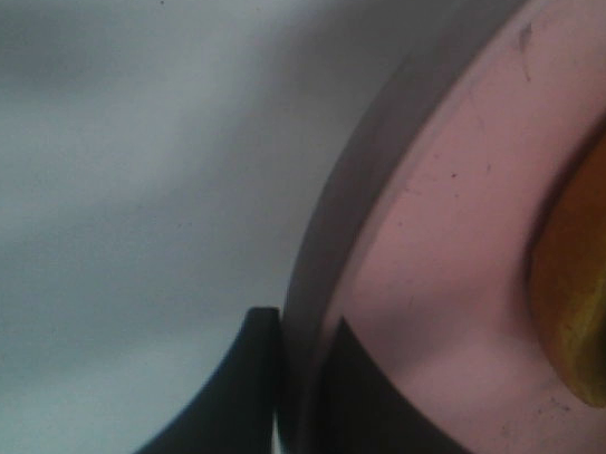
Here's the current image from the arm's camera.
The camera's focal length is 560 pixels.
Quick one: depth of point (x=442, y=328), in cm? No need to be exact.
~13 cm.
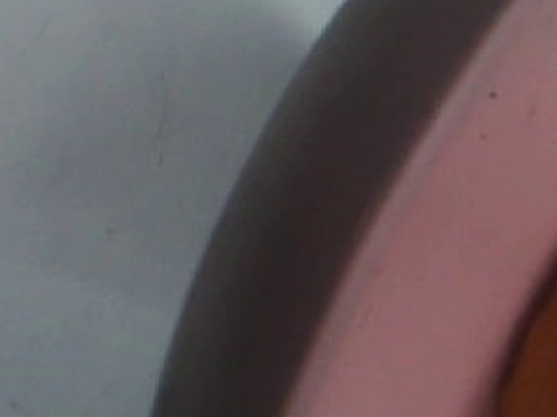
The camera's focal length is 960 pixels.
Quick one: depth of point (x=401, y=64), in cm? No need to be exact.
~8 cm.
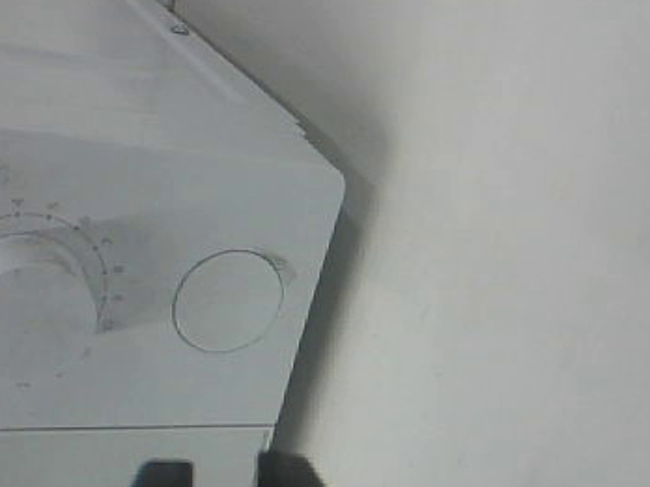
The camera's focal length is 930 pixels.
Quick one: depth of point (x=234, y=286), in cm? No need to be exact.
~28 cm.
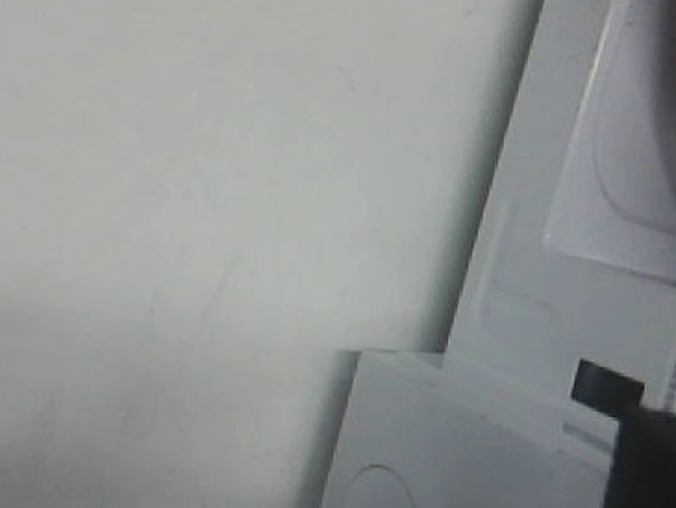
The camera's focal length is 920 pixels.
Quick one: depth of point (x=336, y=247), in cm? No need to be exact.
~31 cm.
